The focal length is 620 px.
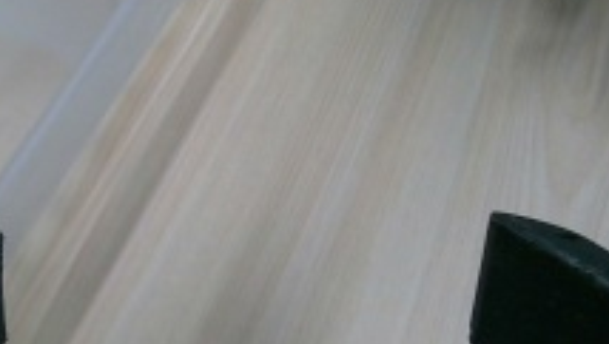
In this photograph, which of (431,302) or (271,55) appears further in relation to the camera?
(271,55)

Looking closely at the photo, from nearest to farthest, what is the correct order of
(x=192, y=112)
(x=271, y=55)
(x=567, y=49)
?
(x=192, y=112)
(x=271, y=55)
(x=567, y=49)

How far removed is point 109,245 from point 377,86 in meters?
0.118

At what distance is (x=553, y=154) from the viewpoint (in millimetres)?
245

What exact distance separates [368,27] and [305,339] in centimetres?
13.3

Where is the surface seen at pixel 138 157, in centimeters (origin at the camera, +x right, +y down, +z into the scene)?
(-5.7, -0.5, 20.8)

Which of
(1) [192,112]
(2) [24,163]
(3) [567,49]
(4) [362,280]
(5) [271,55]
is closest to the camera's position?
(2) [24,163]

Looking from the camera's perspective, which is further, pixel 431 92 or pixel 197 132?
pixel 431 92

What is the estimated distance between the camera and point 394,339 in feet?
0.638

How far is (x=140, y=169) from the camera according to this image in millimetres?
206

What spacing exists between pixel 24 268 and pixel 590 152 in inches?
8.06

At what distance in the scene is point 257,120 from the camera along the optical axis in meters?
0.226

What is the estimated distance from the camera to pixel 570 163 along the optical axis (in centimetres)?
24.4

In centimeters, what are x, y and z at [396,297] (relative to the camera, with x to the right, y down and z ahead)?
(2.8, 4.0, 20.2)

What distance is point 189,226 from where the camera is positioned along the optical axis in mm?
199

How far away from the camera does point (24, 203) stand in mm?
168

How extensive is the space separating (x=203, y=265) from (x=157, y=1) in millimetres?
93

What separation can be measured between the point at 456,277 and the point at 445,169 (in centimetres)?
4.1

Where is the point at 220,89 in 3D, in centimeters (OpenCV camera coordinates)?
(-3.2, -3.1, 23.0)

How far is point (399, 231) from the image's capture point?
215 millimetres

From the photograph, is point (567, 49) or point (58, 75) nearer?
point (58, 75)

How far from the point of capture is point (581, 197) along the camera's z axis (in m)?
0.237

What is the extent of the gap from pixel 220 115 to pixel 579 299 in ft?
0.521
